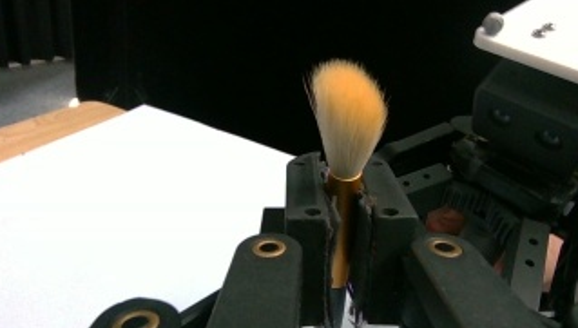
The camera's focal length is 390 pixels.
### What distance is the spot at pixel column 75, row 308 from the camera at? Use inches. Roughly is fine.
11 in

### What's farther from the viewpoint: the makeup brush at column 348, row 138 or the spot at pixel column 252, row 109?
the spot at pixel column 252, row 109

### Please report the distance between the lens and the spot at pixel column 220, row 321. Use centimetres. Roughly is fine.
5 cm

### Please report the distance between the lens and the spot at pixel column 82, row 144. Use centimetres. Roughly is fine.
46 cm

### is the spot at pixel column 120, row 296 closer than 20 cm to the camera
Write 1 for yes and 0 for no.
0

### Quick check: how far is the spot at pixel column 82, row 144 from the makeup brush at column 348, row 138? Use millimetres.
456 mm

